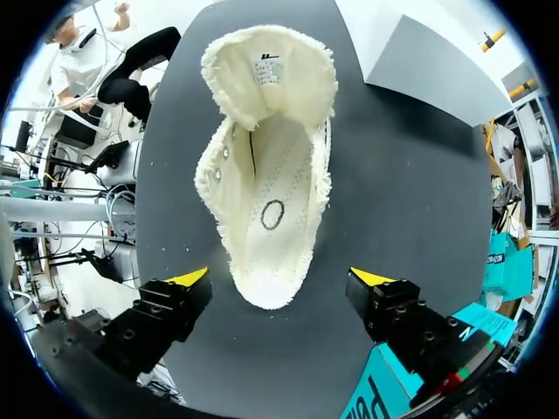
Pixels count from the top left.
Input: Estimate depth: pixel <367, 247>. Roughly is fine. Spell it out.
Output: Twenty centimetres
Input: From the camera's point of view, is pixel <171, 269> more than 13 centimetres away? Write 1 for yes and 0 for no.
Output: 1
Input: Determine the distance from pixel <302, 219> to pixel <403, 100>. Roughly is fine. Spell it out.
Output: Twenty-five centimetres
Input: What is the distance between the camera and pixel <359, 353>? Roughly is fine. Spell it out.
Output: Nineteen centimetres
